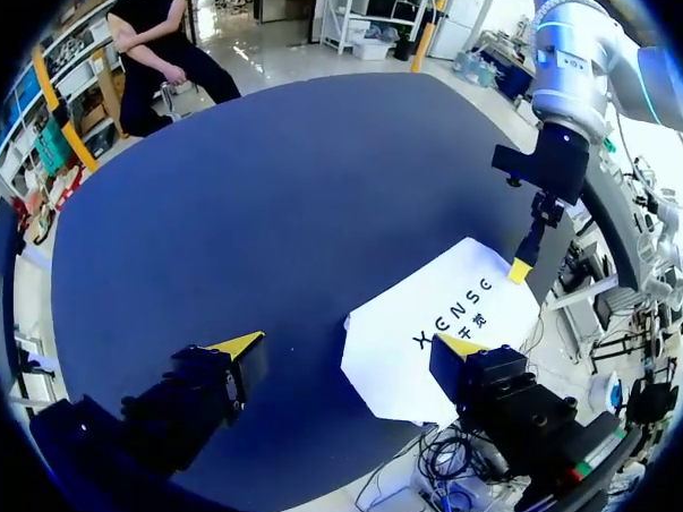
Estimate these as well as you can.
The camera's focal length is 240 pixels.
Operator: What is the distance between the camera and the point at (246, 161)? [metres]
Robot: 0.339
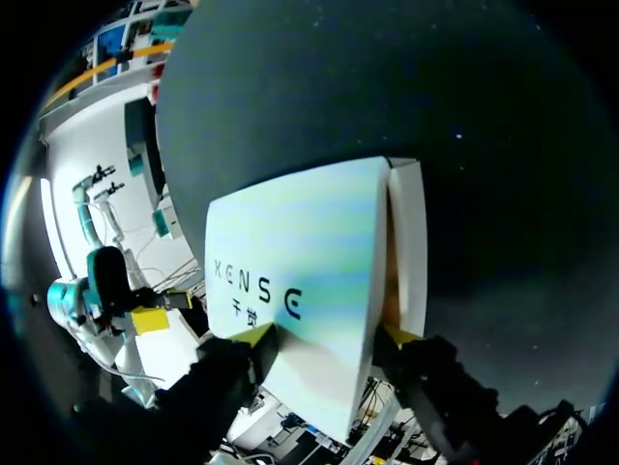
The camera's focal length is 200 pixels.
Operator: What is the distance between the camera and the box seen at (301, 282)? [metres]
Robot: 0.102
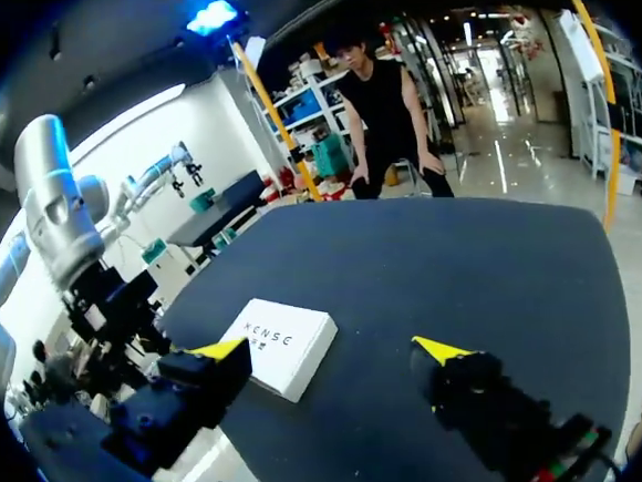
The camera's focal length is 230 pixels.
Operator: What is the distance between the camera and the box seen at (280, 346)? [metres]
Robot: 0.338
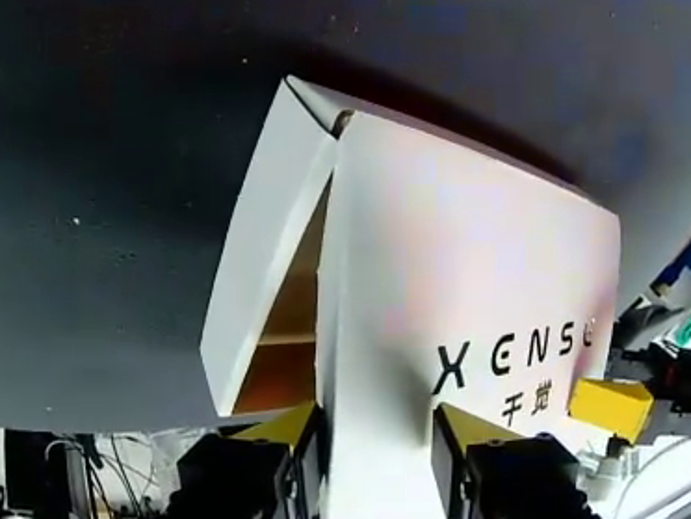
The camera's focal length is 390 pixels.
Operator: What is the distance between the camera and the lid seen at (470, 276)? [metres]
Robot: 0.105
